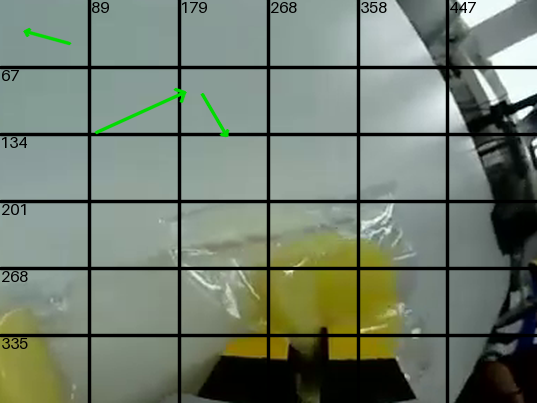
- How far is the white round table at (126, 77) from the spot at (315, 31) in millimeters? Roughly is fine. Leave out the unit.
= 204
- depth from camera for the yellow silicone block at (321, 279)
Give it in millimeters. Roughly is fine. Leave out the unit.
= 115
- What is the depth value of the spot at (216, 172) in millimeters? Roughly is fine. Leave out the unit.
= 149
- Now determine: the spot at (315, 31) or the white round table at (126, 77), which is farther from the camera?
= spot at (315, 31)
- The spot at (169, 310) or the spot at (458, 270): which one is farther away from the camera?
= spot at (458, 270)
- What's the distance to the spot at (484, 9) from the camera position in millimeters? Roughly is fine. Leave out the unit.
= 2684
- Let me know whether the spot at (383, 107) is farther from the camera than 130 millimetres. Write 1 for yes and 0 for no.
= 1
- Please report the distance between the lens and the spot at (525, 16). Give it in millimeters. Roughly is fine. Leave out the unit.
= 2244
